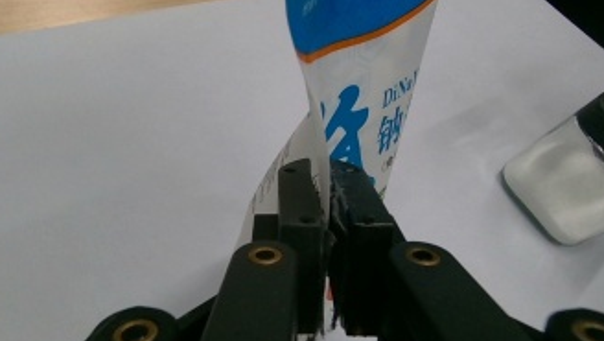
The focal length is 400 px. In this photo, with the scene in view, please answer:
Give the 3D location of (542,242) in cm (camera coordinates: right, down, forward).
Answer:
(16.5, 5.0, 28.2)

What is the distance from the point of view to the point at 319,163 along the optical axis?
0.359ft

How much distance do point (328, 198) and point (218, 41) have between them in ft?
0.72

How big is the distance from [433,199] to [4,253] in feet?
0.78

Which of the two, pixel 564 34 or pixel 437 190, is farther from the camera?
pixel 564 34

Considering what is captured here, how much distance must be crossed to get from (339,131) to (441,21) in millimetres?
351

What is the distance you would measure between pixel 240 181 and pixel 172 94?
0.231 ft

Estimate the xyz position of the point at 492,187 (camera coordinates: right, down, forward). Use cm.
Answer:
(13.7, 1.2, 29.6)

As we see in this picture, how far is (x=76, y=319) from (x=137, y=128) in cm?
10.5

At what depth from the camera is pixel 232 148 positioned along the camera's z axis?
233 mm

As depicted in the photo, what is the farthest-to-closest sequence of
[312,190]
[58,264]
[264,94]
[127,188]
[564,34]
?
[564,34] → [264,94] → [127,188] → [58,264] → [312,190]

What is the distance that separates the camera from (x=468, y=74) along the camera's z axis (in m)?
0.38

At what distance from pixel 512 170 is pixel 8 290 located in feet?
1.01

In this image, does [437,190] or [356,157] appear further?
[437,190]

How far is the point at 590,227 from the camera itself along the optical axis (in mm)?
269

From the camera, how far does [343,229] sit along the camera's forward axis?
8.4 cm

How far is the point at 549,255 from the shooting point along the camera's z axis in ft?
0.91

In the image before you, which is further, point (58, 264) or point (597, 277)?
point (597, 277)

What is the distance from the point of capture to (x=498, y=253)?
0.26m

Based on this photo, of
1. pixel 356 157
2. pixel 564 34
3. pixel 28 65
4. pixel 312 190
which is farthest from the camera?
pixel 564 34

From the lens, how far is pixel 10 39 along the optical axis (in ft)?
0.72

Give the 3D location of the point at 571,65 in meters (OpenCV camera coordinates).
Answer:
(0.299, -0.116, 0.466)

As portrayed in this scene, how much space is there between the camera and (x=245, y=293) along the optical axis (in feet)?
0.20
